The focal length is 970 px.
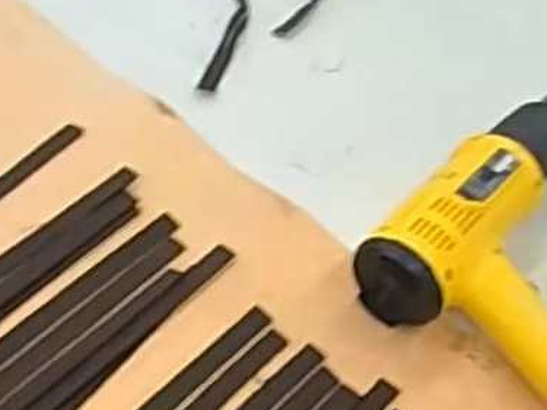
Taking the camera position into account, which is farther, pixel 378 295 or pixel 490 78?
pixel 490 78

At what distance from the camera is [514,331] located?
0.646 m

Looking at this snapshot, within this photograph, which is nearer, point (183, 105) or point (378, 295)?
point (378, 295)

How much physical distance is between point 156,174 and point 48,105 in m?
0.109

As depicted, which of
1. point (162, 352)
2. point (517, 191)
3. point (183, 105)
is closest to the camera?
point (162, 352)

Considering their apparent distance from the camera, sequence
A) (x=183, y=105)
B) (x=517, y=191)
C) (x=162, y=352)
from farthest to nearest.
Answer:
1. (x=183, y=105)
2. (x=517, y=191)
3. (x=162, y=352)

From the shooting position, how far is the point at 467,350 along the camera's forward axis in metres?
0.660

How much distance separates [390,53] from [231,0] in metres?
0.148

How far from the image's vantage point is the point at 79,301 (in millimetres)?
649

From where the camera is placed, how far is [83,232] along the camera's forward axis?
680 millimetres

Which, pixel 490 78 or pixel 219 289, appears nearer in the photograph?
pixel 219 289

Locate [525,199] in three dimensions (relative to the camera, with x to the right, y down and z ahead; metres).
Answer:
(0.176, -0.004, 0.692)

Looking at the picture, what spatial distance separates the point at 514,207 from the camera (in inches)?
26.92

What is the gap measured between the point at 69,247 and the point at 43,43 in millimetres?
207

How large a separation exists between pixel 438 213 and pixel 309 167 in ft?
0.467

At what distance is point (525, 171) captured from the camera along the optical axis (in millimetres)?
693

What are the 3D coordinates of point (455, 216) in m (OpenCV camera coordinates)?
(0.121, 0.008, 0.653)

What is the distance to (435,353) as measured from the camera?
657 mm

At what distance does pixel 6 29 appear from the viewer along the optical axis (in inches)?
31.30

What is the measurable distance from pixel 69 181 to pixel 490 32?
15.99 inches

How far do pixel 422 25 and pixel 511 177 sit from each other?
0.760ft

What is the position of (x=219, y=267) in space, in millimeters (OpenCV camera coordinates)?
(-38, 44, 679)

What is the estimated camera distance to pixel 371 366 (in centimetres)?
64.6
